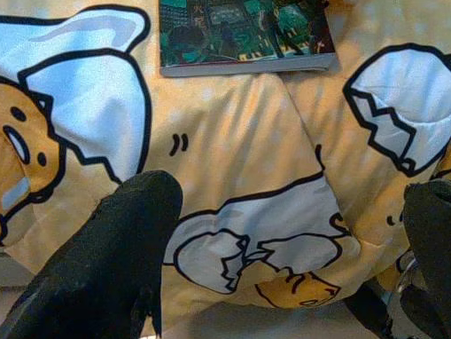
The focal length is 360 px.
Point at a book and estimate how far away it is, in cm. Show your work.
Location: (221, 27)
Edge pixels: (160, 13), (306, 10)
Apparent size = √((306 - 160)² + (13 - 10)²) = 146 px
Real size ≈ 12.3 cm
Distance from the camera = focal length · real size / apparent size = 360 · 12.3 / 146 = 30.3 cm
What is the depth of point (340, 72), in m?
0.310
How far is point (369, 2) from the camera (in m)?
0.318
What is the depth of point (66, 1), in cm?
29.5
